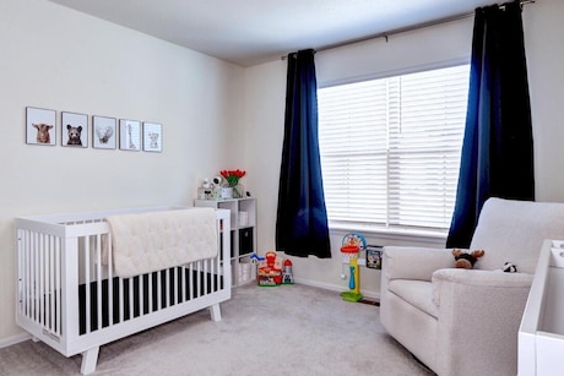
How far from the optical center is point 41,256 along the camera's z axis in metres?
2.11

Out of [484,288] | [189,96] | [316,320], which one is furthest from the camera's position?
[189,96]

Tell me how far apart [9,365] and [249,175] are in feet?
8.75

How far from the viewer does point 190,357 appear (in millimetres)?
2246

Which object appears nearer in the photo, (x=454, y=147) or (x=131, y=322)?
(x=131, y=322)

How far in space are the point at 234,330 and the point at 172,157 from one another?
1.64m

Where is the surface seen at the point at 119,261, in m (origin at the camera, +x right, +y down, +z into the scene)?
(-0.94, 0.42, 2.13)

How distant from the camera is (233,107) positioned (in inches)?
161

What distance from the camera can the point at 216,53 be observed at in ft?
12.2

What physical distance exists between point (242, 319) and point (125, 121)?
1812 millimetres

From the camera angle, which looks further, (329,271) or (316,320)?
(329,271)

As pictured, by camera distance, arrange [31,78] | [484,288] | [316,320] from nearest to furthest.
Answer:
1. [484,288]
2. [31,78]
3. [316,320]

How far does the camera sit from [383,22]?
10.1 ft

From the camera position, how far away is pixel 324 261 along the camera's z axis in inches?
147

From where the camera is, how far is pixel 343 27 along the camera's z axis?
3167mm

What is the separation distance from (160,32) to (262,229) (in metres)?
2.18

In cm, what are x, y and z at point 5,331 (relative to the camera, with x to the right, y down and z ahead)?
(-178, 92, 233)

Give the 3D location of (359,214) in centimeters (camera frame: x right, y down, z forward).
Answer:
(71, 25, 362)

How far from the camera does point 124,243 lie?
215 cm

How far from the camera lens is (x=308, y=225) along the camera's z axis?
3680mm

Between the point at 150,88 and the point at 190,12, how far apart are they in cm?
80

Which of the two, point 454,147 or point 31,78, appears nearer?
point 31,78

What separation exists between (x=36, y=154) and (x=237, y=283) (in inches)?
83.5
